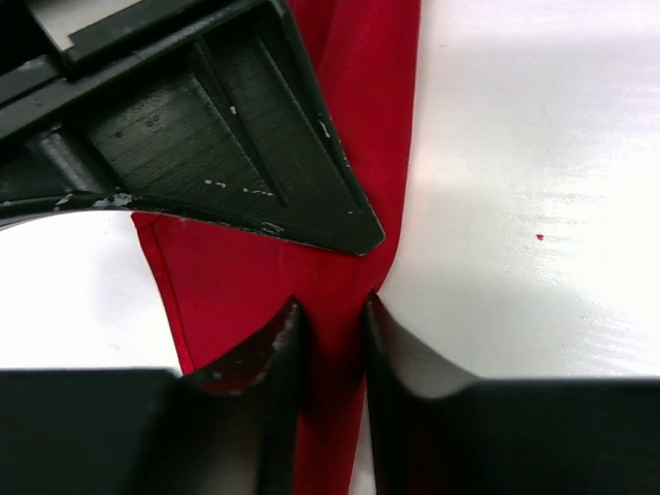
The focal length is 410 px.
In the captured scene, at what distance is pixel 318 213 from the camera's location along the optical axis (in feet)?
0.402

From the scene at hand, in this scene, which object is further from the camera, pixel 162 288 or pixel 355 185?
pixel 162 288

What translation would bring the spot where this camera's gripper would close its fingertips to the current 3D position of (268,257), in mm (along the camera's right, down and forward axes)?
(-27, -15, 26)

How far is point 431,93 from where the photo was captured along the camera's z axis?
0.150 metres

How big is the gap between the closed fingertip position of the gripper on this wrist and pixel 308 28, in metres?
0.111

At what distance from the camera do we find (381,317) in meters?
0.119

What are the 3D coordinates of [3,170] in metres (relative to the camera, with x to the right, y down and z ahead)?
(-0.068, -0.016, 0.081)

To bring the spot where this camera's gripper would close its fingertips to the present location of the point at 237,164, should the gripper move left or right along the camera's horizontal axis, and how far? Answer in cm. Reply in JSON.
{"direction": "left", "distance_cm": 2.5}

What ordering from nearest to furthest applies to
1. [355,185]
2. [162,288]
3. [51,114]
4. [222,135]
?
[51,114] < [222,135] < [355,185] < [162,288]

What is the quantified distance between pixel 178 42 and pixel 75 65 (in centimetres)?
2.1

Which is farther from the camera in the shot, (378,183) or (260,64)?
(378,183)

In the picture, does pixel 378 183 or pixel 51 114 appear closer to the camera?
pixel 51 114

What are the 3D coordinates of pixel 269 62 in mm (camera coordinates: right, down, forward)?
(-17, -50, 107)

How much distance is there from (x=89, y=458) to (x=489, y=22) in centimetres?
16.5

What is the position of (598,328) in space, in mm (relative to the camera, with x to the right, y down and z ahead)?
(78, 23, 119)

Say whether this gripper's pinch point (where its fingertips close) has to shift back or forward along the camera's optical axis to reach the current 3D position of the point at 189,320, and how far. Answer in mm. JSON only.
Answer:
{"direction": "forward", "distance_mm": 44}

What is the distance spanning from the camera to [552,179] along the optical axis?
0.128 metres

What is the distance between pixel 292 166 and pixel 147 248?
128 mm

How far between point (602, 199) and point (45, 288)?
0.995ft

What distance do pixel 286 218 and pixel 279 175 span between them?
12 millimetres

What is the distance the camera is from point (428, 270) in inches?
5.69

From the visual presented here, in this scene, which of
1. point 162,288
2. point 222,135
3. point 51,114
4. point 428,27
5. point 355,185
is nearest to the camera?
point 51,114

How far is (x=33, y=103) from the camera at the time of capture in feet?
0.256

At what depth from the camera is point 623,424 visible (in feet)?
0.104

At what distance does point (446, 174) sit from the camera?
145mm

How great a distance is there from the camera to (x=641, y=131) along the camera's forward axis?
0.118 meters

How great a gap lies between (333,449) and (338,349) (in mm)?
37
